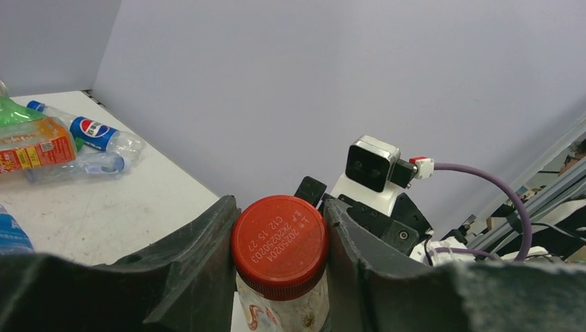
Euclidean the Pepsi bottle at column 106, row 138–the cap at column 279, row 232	65.7 cm.
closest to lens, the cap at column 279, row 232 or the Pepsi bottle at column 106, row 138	The cap.
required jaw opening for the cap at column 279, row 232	3.6 cm.
